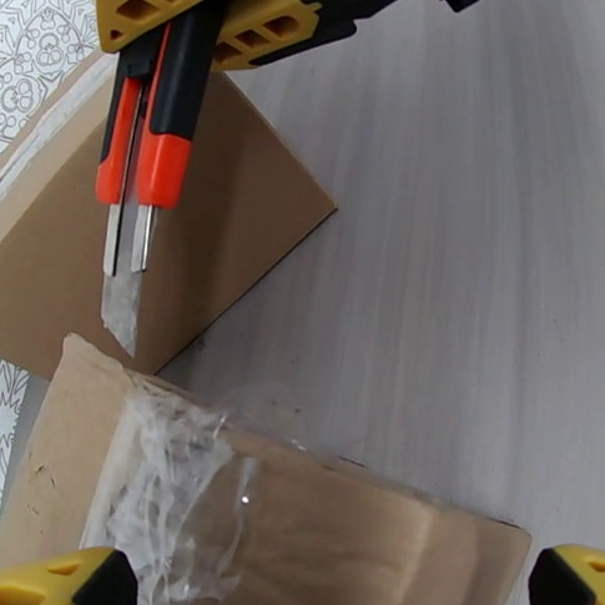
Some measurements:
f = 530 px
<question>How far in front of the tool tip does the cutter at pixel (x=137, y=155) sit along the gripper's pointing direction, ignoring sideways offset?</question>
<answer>8.7 centimetres</answer>
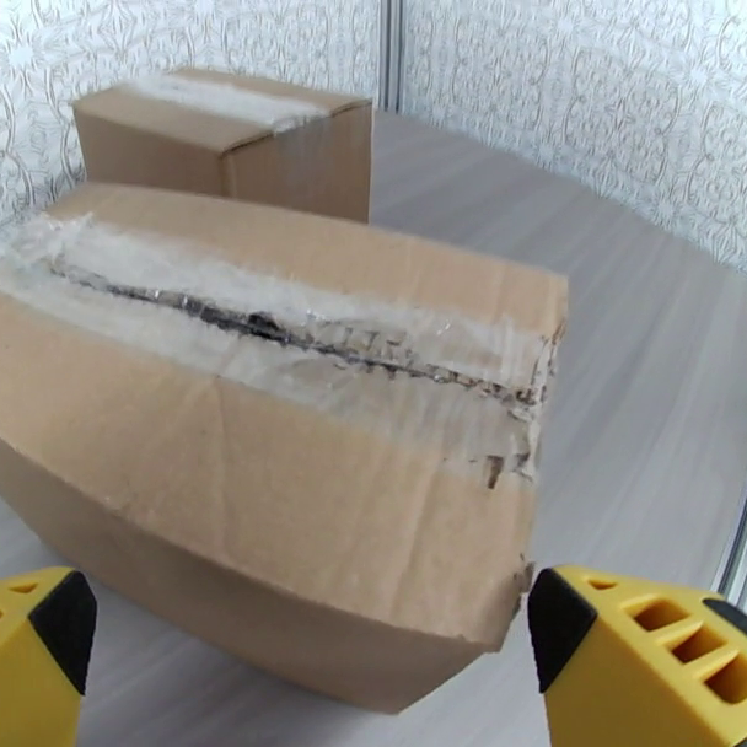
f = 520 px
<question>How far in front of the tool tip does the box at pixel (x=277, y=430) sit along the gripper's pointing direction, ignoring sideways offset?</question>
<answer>4.8 centimetres</answer>
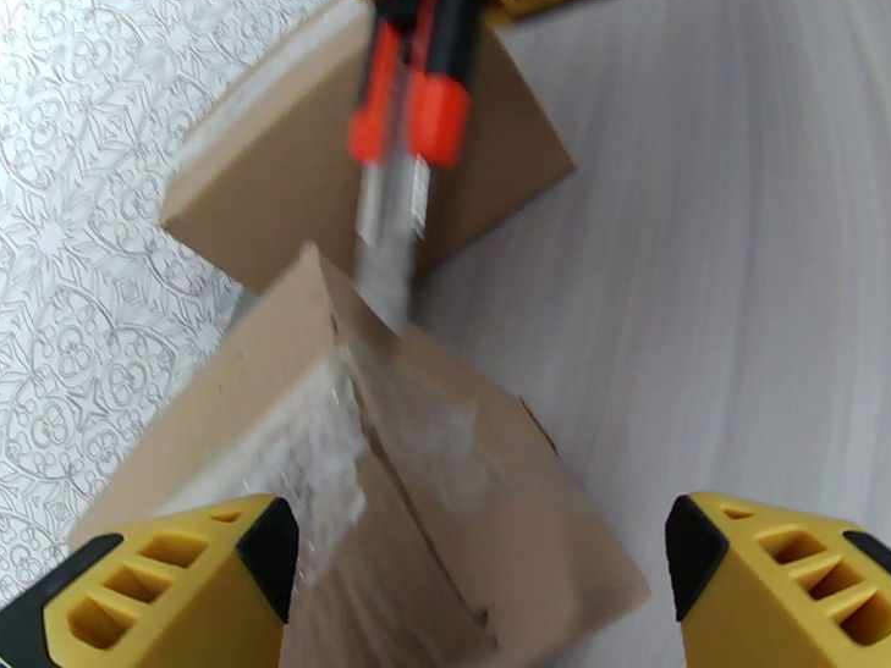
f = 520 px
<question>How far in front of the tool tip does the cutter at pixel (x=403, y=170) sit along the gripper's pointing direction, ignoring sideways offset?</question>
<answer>6.5 centimetres</answer>
